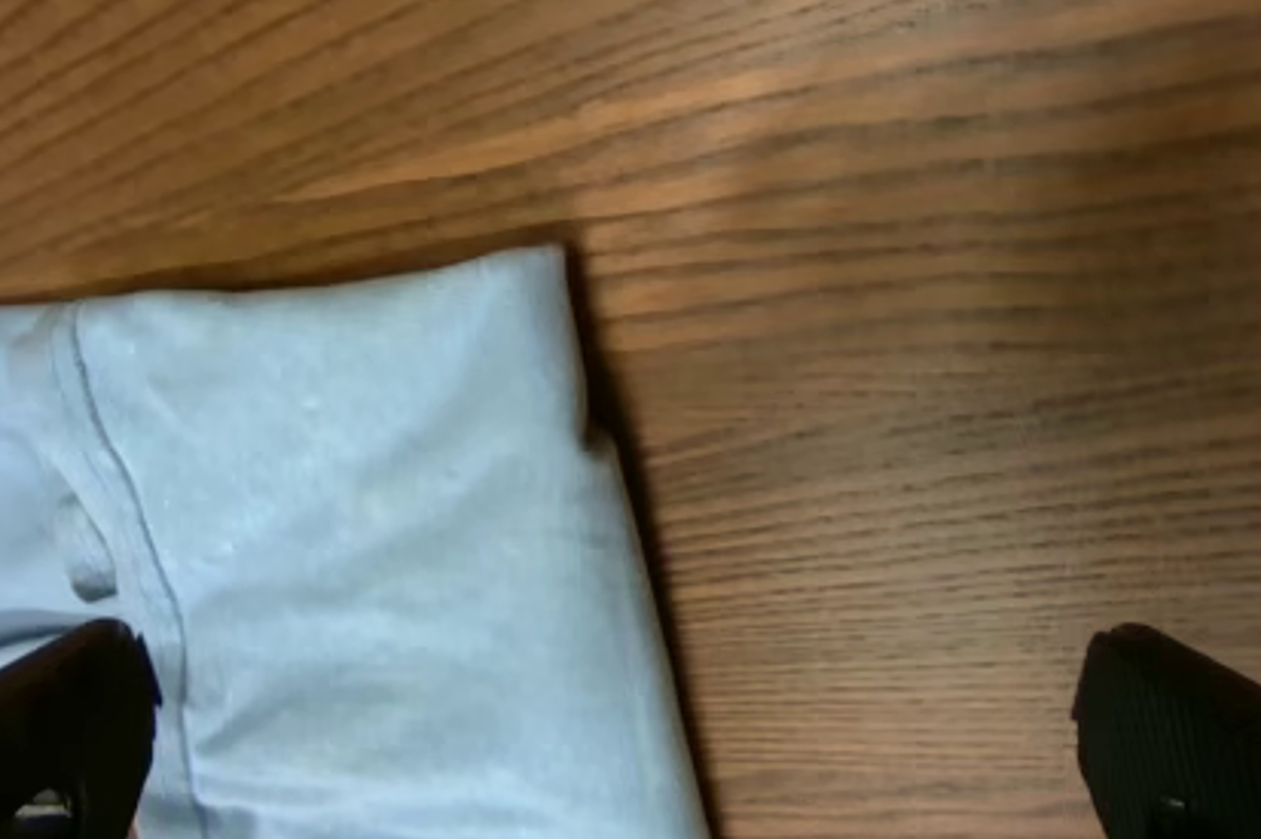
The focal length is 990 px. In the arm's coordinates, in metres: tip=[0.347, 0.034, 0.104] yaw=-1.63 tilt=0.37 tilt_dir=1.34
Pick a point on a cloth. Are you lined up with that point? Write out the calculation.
Cloth: at (288, 474)
Spot straight below the gripper: (824, 297)
Gap right in the picture ≈ -0.125 m
Gap up in the picture ≈ -0.059 m
Picture right, in the arm's axes = (cos(yaw), sin(yaw)) = (cos(-1.63), sin(-1.63)) = (-0.059, -0.998)
Picture up, in the arm's axes = (-sin(yaw), cos(yaw)) = (0.998, -0.059)
Move = gap right * picture right + gap up * picture up = -0.125 * (-0.059, -0.998) + (-0.059) * (0.998, -0.059) = (-0.052, 0.128) m
Target = tip + move = (0.347, 0.034) + (-0.052, 0.128) = (0.295, 0.162) m
Distance to move = sqrt((-0.052)^2 + 0.128^2) = 0.138 m
Lined up (within 0.02 m)? 0.138 >= 0.02, so no
